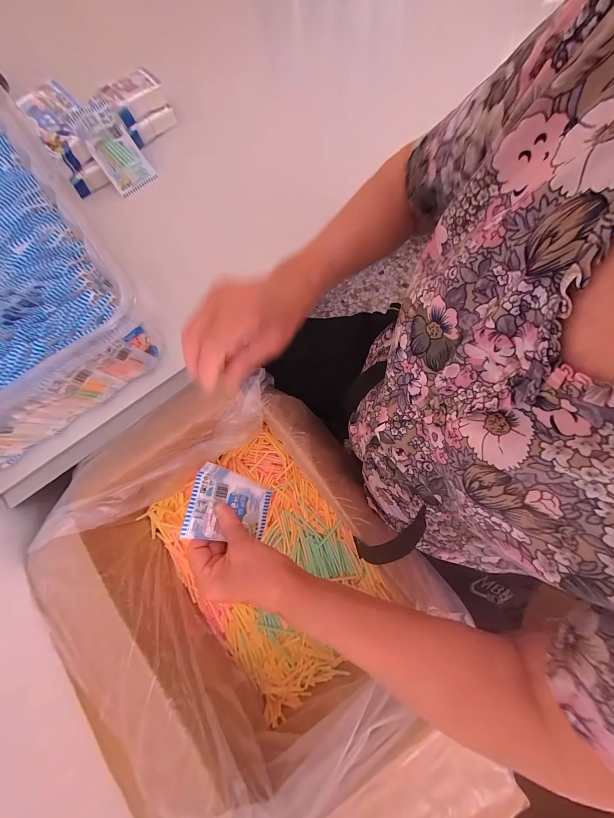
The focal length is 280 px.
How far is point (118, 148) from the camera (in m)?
0.418
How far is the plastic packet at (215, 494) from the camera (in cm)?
32.8
